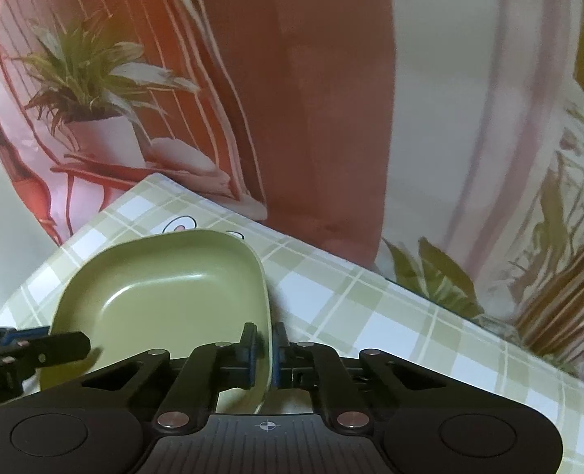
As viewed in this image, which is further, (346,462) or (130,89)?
(130,89)

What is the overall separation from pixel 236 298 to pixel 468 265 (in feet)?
0.566

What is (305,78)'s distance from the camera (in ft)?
0.559

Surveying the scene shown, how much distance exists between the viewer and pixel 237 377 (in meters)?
0.088

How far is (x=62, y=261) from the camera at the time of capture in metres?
0.240

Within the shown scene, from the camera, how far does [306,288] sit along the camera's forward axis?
21.7 cm

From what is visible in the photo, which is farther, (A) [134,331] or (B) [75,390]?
(A) [134,331]

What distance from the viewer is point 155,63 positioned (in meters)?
0.202

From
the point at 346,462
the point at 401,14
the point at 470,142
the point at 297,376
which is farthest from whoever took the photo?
the point at 470,142

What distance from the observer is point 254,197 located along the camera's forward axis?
0.971 ft

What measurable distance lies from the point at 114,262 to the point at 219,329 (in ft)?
0.291

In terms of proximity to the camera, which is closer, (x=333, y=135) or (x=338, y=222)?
(x=333, y=135)

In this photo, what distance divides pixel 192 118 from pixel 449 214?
0.218m

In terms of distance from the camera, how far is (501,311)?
21.0 centimetres

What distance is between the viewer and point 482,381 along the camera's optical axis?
0.517 ft

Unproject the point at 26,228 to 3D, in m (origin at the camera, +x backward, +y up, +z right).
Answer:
(-0.728, 0.047, -0.860)

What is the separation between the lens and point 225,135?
0.245 meters

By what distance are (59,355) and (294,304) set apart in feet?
0.514

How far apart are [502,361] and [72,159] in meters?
0.601

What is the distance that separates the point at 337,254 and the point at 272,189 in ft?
0.275

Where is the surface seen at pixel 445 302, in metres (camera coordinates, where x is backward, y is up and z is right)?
(-0.239, -0.054, 0.134)

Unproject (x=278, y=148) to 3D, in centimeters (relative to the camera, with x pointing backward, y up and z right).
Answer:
(-23.0, 6.8, -0.9)

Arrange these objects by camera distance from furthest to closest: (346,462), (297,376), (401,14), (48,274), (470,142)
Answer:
1. (48,274)
2. (470,142)
3. (401,14)
4. (297,376)
5. (346,462)
